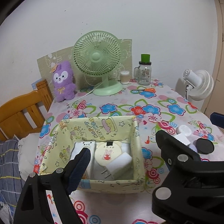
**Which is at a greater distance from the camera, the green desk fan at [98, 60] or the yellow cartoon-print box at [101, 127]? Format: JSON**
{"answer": "green desk fan"}

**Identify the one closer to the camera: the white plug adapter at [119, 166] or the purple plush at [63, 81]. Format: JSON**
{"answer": "white plug adapter"}

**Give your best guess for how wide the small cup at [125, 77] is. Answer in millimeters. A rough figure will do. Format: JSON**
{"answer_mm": 68}

